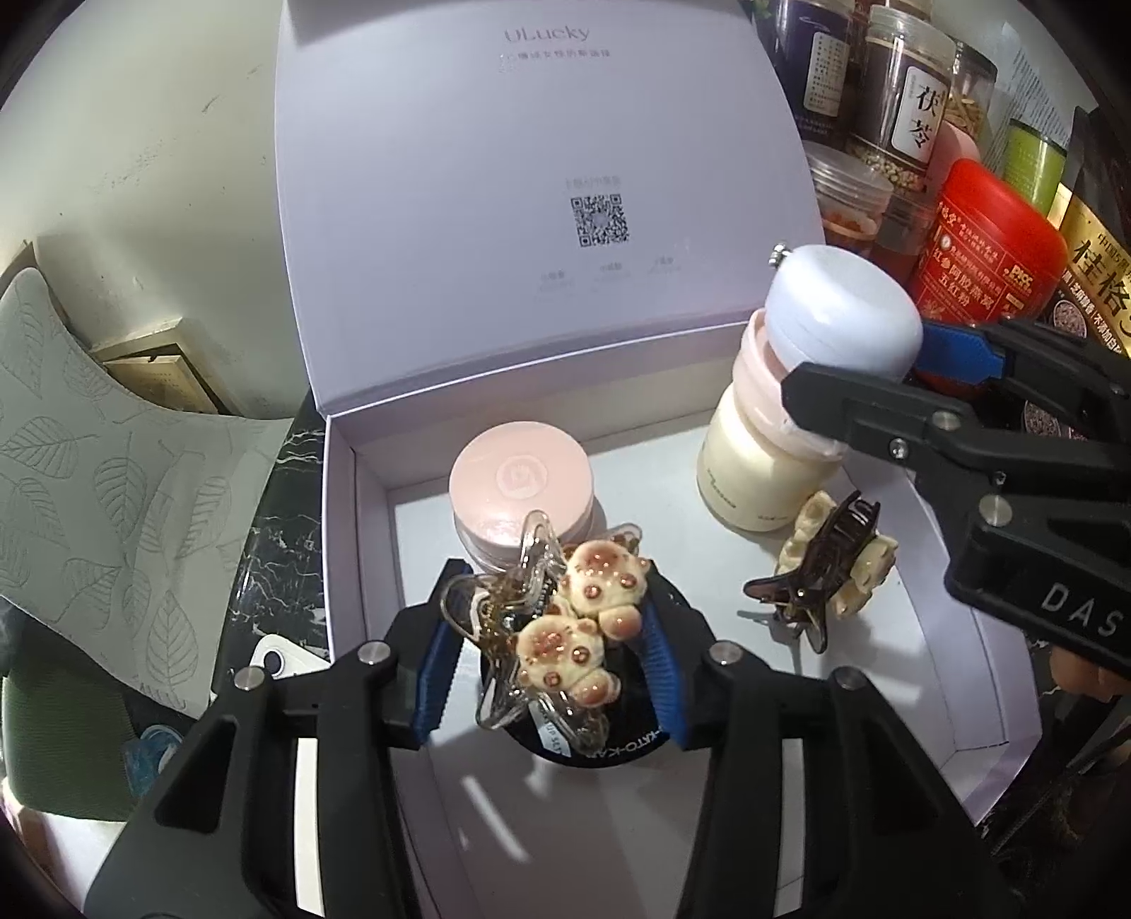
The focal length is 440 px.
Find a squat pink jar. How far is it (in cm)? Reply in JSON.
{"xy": [520, 488], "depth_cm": 14.7}
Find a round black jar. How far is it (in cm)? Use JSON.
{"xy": [600, 741], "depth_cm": 8.3}
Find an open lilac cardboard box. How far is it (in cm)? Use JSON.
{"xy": [339, 539], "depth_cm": 12.4}
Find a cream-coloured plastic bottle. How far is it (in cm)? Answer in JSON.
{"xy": [748, 481], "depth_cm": 14.3}
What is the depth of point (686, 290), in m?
0.150
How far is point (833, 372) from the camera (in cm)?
9.2
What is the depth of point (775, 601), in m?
0.126
